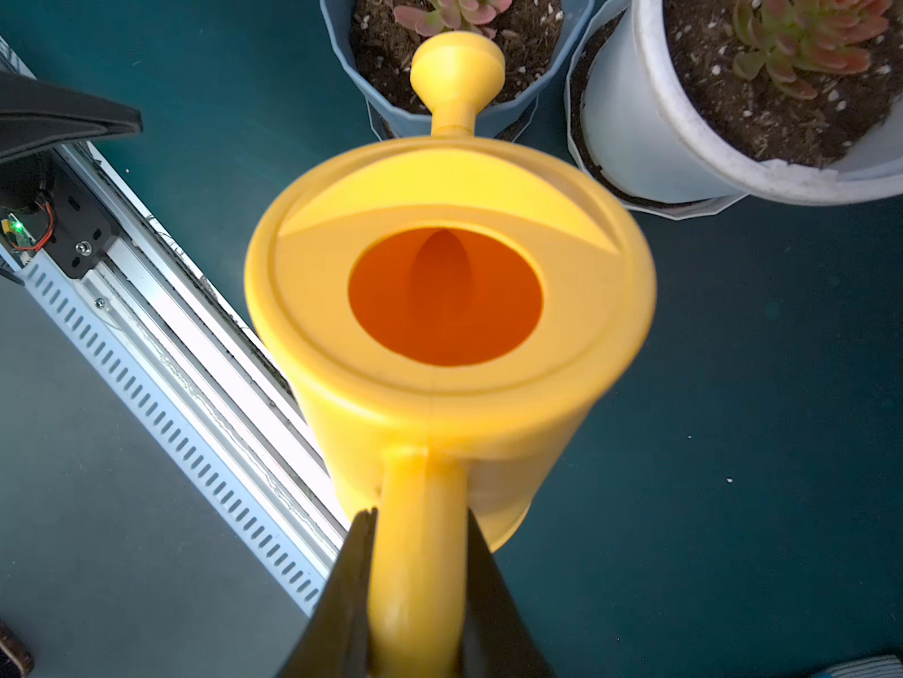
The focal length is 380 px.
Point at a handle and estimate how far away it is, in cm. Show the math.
Location: (419, 552)
Edge pixels: (372, 562), (465, 567)
Apparent span = √((465 − 372)² + (567 − 562)²) = 93 px
Physical span ≈ 1.4 cm
Distance = focal length × physical span ÷ apparent span = 380 × 1.4 ÷ 93 = 5.7 cm
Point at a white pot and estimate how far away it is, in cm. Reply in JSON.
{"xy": [663, 156], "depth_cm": 23.4}
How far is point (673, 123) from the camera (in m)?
0.168
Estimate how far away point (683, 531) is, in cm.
32.7
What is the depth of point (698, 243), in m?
0.303
